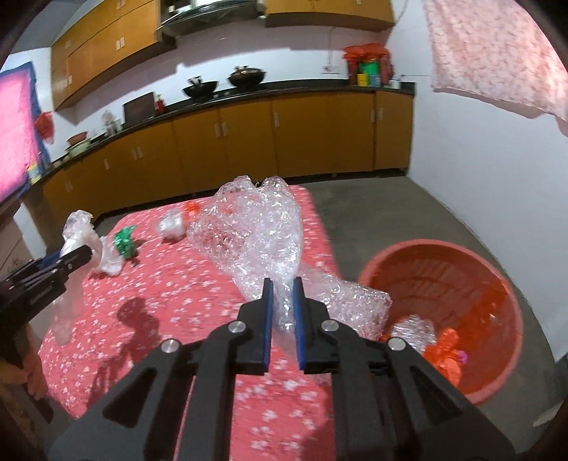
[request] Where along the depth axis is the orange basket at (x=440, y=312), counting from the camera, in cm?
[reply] 33.4cm
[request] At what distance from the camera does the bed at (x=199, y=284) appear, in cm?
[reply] 29.7cm
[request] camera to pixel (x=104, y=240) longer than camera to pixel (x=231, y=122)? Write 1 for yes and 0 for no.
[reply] 0
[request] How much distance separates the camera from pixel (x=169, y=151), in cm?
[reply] 147.9cm
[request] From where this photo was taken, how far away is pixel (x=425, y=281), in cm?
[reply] 33.9cm
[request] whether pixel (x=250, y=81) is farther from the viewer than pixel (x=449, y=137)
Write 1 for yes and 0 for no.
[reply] 1
